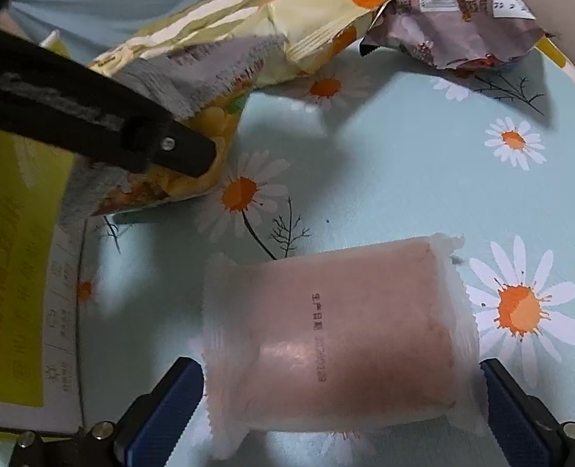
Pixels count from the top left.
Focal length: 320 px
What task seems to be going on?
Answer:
The gripper seems to be picking up one of the wrapped items from the table.
Is the distance from the camera to the pink packet near (x=336, y=333) greater than the distance to pixel (x=552, y=211)?
Answer:
No
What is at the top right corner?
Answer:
It is a dark purplish-brown item in a crinkled, shiny wrapper.
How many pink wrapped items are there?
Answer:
There is one pink wrapped item.
